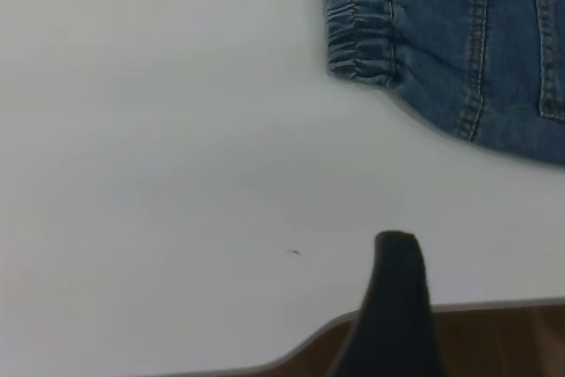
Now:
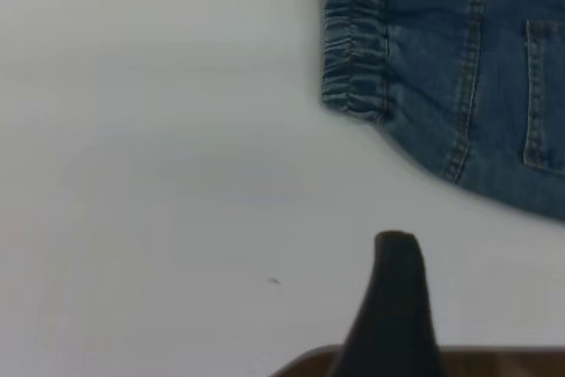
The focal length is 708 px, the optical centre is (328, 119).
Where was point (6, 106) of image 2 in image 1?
[15, 97]
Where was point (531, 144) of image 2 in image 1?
[547, 95]
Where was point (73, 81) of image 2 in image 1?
[80, 68]
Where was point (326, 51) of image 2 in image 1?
[330, 19]
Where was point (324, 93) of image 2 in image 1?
[331, 61]
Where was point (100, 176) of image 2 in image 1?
[112, 159]
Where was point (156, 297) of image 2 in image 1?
[175, 273]
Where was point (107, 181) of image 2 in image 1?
[120, 163]
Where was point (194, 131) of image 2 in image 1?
[203, 108]
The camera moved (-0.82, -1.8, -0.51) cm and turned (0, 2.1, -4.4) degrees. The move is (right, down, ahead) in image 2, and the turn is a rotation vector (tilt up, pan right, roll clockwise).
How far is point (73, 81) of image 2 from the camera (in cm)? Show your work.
In image 1: (80, 68)
Lens distortion: small
Without the rotation = (80, 68) rotated by (0, -2.1, 4.4) degrees = (55, 47)
Disparity in y = 47 - 81 = -34 px
Pixels from centre = 47 - 119 = -72 px
Depth = (focal length * move down - pixels from centre * move ahead) / disparity = (708 * (-1.8) - (-72) * (-0.51)) / (-34) = (-1274.4 - 36.72) / (-34) = -1311.12 / (-34) = 38.6 cm
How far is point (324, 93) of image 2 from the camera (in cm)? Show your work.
In image 1: (331, 61)
Lens distortion: small
Without the rotation = (331, 61) rotated by (0, -2.1, 4.4) degrees = (310, 60)
Disparity in y = 60 - 93 = -33 px
Pixels from centre = 60 - 119 = -59 px
Depth = (focal length * move down - pixels from centre * move ahead) / disparity = (708 * (-1.8) - (-59) * (-0.51)) / (-33) = (-1274.4 - 30.09) / (-33) = -1304.49 / (-33) = 39.5 cm
